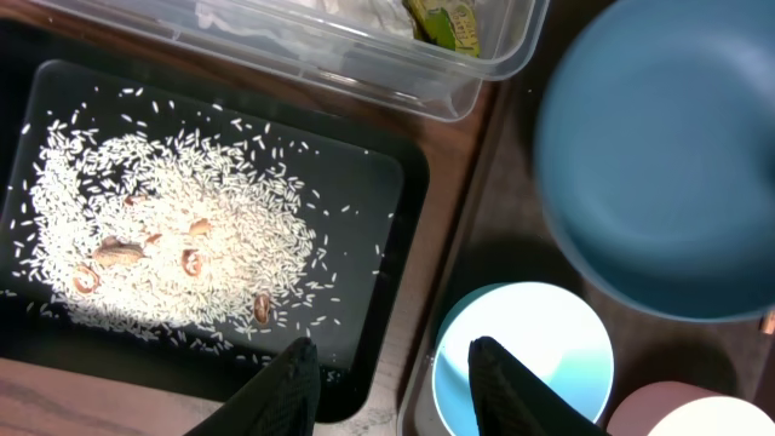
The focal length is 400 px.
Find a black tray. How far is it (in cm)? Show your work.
Location: (367, 170)
Opposite edges: (134, 383), (219, 85)
Size in the image = sqrt((219 - 134)^2 + (383 - 85)^2) = 310 px
Actual size: about 20.6 cm
Depth = focal length * actual size / size in the image = 400 * 20.6 / 310 = 26.6 cm
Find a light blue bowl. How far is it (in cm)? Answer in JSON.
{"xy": [528, 314], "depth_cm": 29.0}
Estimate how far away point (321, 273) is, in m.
0.28
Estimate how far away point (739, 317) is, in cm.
25.5
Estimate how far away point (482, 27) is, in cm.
26.2
